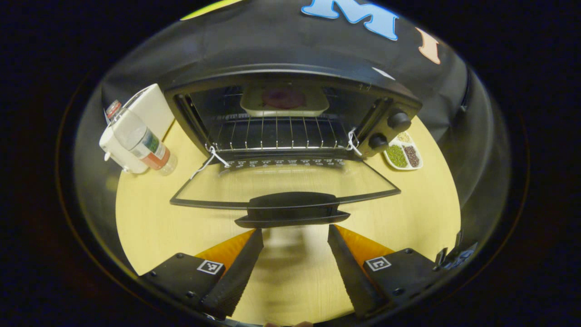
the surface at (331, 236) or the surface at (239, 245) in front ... surface at (239, 245)
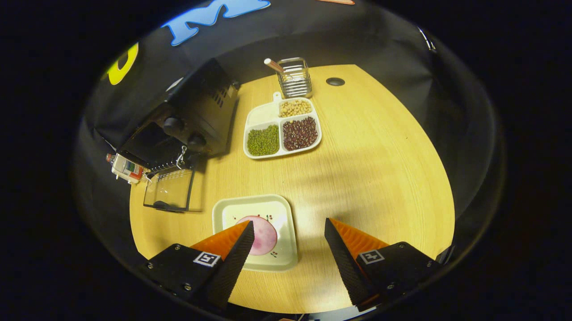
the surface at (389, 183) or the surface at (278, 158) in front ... surface at (389, 183)
